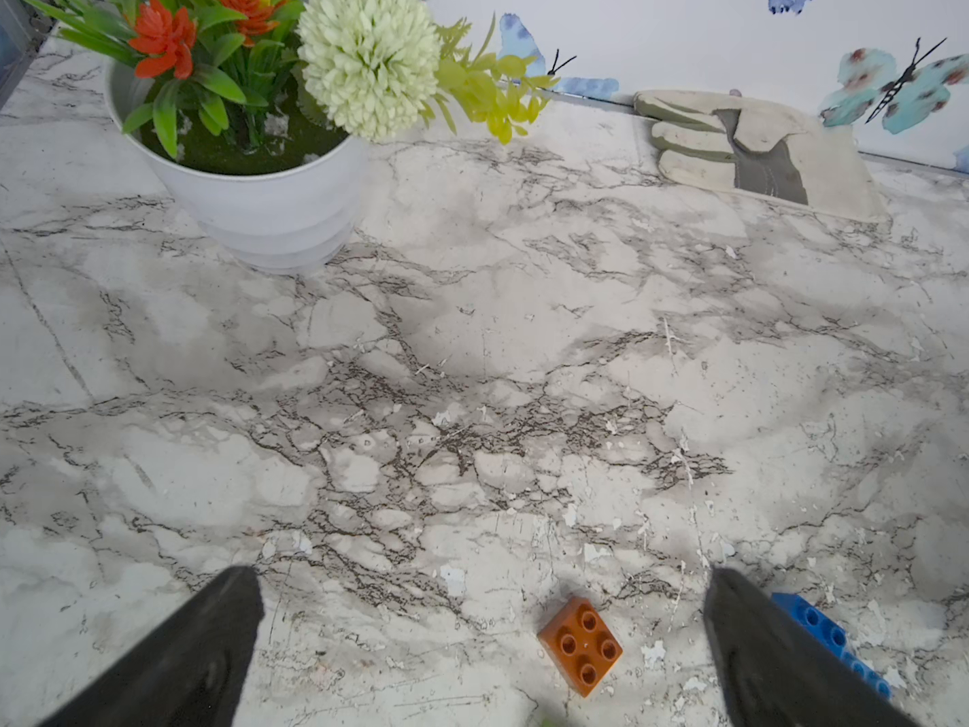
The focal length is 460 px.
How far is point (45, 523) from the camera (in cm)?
24.2
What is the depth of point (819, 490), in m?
0.325
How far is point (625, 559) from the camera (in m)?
0.285
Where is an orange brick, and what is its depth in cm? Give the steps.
Position in the image: (582, 645)
Endpoints: (555, 663), (608, 627)
Apparent span = √((608 - 555)² + (663 - 627)²) = 64 px
True span ≈ 3.3 cm
Distance = focal length × true span / apparent span = 460 × 3.3 / 64 = 23.7 cm
